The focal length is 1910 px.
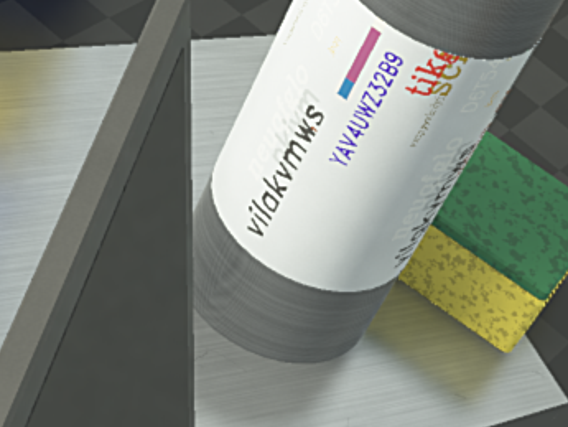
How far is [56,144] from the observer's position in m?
0.714

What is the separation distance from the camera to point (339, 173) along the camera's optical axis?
24.27 inches

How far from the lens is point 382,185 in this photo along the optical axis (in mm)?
618

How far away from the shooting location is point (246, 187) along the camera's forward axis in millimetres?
643

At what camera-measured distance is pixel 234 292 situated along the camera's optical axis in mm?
664

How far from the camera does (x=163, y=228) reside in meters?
0.480

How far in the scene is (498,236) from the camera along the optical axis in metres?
0.709

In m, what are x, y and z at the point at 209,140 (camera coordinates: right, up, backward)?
(-0.029, 0.028, -0.746)

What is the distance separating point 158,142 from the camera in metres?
0.459

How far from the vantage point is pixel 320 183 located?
0.622 metres
